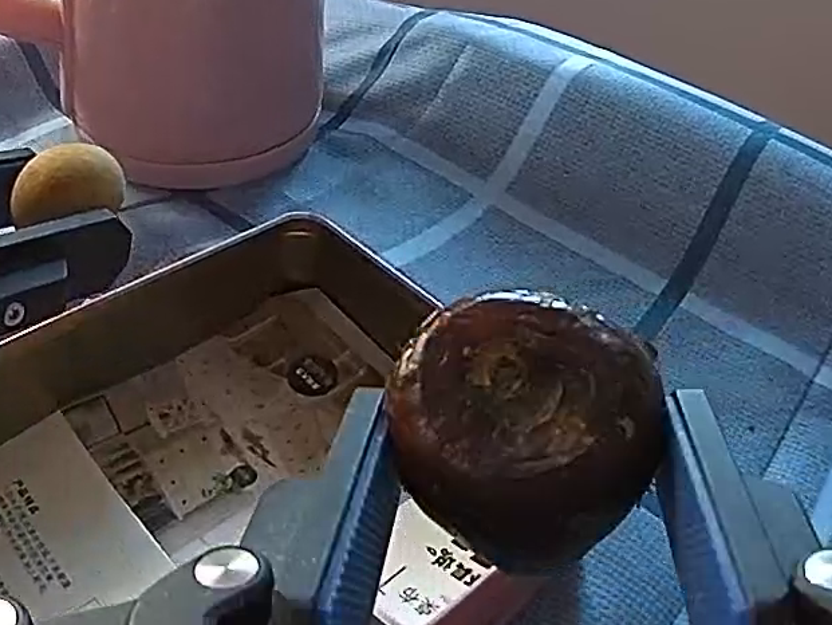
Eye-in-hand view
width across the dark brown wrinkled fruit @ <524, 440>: 1.5 inches
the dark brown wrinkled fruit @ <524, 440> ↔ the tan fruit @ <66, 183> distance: 4.6 inches
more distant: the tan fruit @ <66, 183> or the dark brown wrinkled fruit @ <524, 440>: the tan fruit
